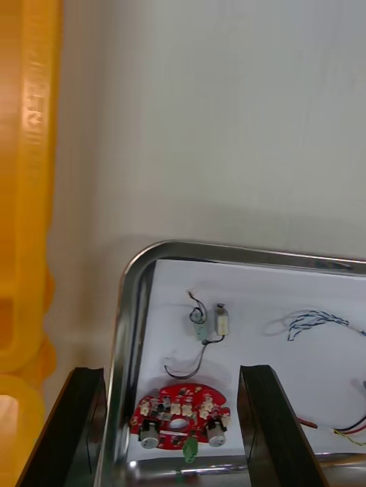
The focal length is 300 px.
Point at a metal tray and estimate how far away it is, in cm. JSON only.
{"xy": [135, 286], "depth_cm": 22.3}
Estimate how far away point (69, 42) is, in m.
0.21
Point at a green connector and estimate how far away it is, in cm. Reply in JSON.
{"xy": [191, 449], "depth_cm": 28.3}
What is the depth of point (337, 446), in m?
0.34
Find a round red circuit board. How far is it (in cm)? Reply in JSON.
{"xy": [177, 413], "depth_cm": 26.8}
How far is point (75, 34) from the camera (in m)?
0.21
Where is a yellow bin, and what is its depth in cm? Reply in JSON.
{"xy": [30, 42], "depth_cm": 14.8}
